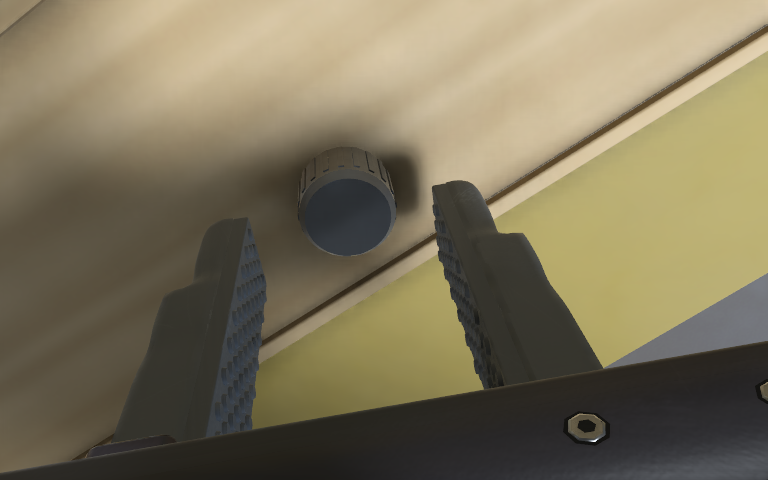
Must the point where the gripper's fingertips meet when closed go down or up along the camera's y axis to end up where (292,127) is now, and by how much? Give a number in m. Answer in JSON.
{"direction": "up", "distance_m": 0.029}

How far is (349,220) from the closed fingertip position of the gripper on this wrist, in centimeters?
0.9

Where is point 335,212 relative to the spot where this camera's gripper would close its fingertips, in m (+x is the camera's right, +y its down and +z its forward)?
(-0.003, -0.006, 0.006)

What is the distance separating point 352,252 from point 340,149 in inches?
1.08

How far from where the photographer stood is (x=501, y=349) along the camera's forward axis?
103mm

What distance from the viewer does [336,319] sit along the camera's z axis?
0.713 feet

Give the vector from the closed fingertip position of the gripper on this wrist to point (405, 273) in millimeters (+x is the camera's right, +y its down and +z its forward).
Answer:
(15, 11, 34)

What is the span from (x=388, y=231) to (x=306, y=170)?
0.092 feet

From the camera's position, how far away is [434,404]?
0.076m

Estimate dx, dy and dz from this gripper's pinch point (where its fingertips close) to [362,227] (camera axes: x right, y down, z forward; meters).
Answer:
(0.004, -0.002, 0.009)

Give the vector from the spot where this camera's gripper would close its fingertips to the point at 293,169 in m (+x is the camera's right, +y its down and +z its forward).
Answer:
(-0.016, -0.018, 0.019)

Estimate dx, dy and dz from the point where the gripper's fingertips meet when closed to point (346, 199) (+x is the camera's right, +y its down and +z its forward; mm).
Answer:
(0, -9, 5)

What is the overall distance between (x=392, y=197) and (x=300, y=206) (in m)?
0.024

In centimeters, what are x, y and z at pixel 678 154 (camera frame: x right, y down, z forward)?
(8.8, -2.5, 20.0)

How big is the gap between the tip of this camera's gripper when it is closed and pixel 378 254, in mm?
35

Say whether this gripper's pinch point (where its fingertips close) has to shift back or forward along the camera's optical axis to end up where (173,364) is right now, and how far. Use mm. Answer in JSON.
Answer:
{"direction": "back", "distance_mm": 53}

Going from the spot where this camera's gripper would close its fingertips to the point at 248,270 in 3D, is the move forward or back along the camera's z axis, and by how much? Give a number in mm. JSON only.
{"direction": "back", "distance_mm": 19}

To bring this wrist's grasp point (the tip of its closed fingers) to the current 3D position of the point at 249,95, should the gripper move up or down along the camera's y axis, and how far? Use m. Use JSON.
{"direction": "up", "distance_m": 0.036}

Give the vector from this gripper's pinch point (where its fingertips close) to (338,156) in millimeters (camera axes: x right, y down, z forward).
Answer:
(-3, -21, 10)

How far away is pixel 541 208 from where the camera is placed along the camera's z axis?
205 millimetres
